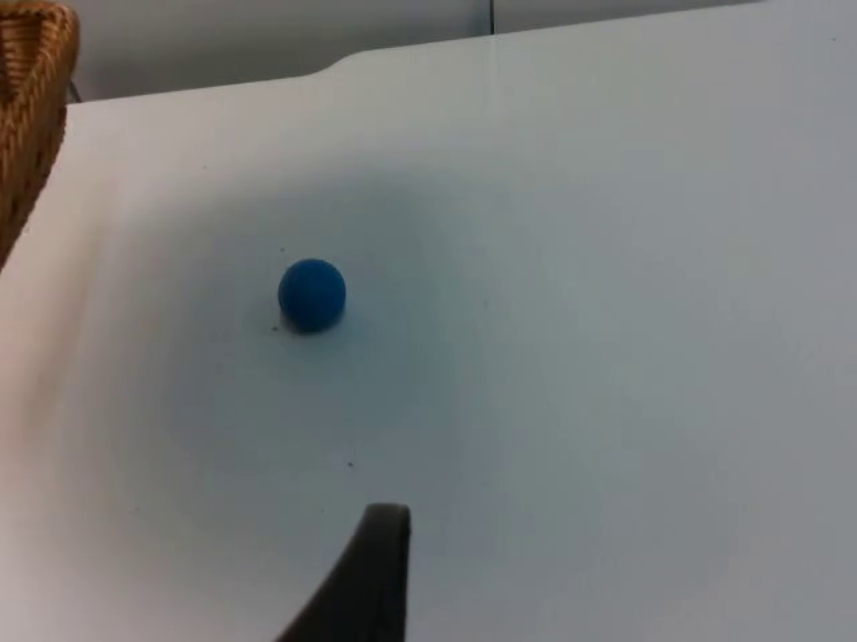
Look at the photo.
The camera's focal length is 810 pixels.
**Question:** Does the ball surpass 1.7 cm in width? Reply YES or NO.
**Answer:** YES

